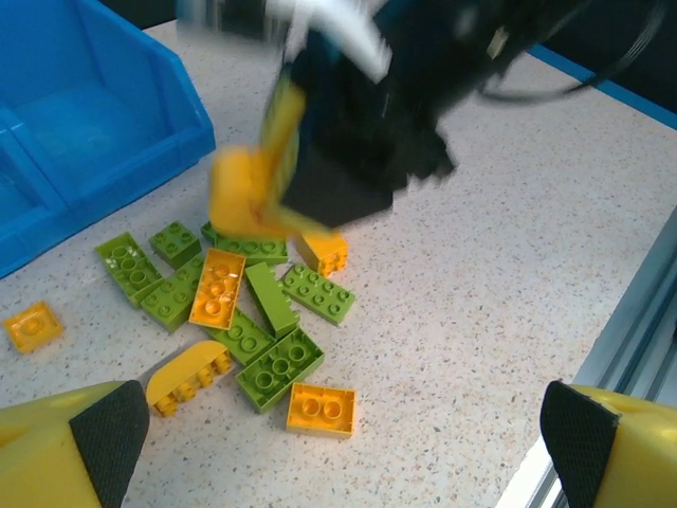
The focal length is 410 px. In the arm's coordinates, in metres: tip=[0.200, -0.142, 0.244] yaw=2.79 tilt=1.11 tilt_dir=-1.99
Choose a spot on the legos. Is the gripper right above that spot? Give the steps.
Legos: at (277, 365)
Where the gripper would land: (302, 504)
Offset right in the picture ≈ -0.025 m
Offset up in the picture ≈ 0.092 m
Picture right, in the arm's axes = (cos(yaw), sin(yaw)) = (cos(2.79), sin(2.79)) = (-0.939, 0.344)
Picture up, in the arm's axes = (-sin(yaw), cos(yaw)) = (-0.344, -0.939)
Move = offset right · picture right + offset up · picture up = -0.025 · (-0.939, 0.344) + 0.092 · (-0.344, -0.939) = (-0.008, -0.095) m
Goal = tip + move = (0.200, -0.142) + (-0.008, -0.095) = (0.192, -0.237) m
Distance to move = √((-0.008)² + (-0.095)²) = 0.095 m
Lined up (within 0.02 m)? 0.095 ≥ 0.02, so no
